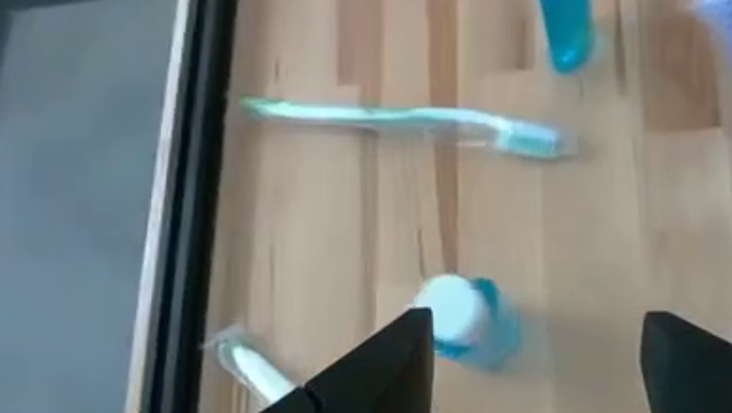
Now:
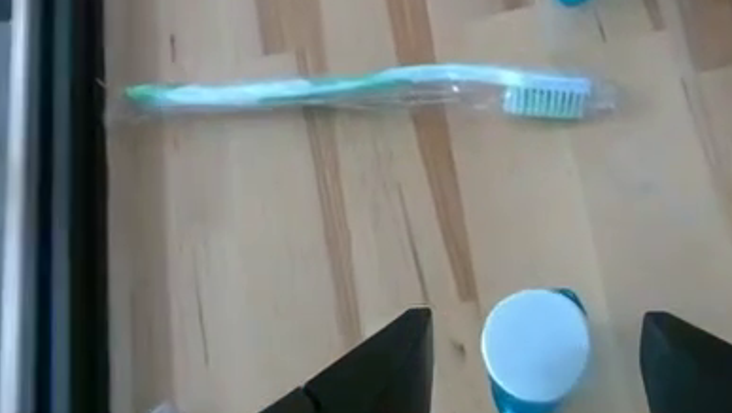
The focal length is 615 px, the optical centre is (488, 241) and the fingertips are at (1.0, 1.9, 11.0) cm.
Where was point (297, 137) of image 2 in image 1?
[352, 148]
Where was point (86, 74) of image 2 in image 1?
[216, 86]
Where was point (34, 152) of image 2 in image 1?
[178, 143]
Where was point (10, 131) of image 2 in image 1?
[163, 122]
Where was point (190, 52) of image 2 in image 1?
[288, 76]
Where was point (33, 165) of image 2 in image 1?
[176, 150]
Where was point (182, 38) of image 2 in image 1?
[284, 65]
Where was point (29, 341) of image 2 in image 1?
[158, 295]
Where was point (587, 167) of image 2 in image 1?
[549, 196]
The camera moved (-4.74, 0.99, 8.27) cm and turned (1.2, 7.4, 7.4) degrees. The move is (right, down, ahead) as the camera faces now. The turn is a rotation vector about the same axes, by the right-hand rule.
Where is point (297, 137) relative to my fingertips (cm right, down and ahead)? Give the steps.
In image 1: (352, 148)
Lens distortion: small
Without the rotation = (352, 148) rotated by (-1.2, -7.4, -7.4) degrees = (256, 182)
Parallax in y = 182 - 137 = 45 px
Pixels from centre = 182 - 241 = -59 px
Depth = (focal length * move down - pixels from centre * move ahead) / parallax = (615 * 0.99 - (-59) * 8.27) / 45 = (608.85 - (-487.93)) / 45 = 1096.78 / 45 = 24.4 cm
Right of the camera = (x - centre x) * depth / focal length = (297 - 488) * 24.4 / 615 = -7.6 cm
Down from the camera = (y - centre y) * depth / focal length = (137 - 241) * 24.4 / 615 = -4.1 cm
From the fingertips = (right, down, depth) - fingertips = (-7.6, -4.1, 24.4) - (1.0, 1.9, 11.0) = (-8.6, -6.0, 13.4) cm
Is that point where the fingertips would close? no
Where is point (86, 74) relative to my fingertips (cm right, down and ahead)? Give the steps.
In image 1: (216, 86)
Lens distortion: small
Without the rotation = (216, 86) rotated by (-1.2, -7.4, -7.4) degrees = (98, 133)
Parallax in y = 133 - 74 = 59 px
Pixels from centre = 133 - 241 = -108 px
Depth = (focal length * move down - pixels from centre * move ahead) / parallax = (615 * 0.99 - (-108) * 8.27) / 59 = (608.85 - (-893.16)) / 59 = 1502.01 / 59 = 25.5 cm
Right of the camera: about -16.9 cm
Down from the camera: about -7.0 cm
From the fingertips = (right, down, depth) - fingertips = (-16.9, -7.0, 25.5) - (1.0, 1.9, 11.0) = (-17.9, -8.9, 14.5) cm
Is that point where the fingertips would close? no
